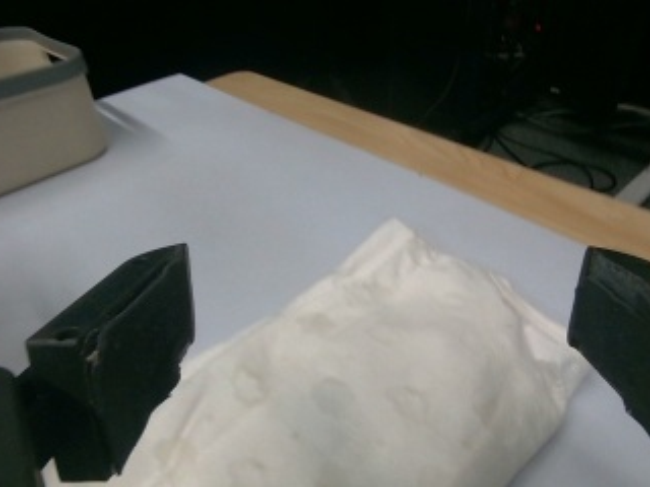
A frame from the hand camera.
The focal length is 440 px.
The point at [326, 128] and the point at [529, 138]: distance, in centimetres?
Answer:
150 centimetres.
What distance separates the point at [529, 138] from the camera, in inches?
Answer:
67 inches.
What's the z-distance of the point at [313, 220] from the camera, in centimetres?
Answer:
32 centimetres.
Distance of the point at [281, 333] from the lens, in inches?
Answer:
8 inches.
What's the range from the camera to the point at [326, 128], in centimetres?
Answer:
48 centimetres.
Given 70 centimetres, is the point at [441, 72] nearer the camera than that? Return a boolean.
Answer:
False
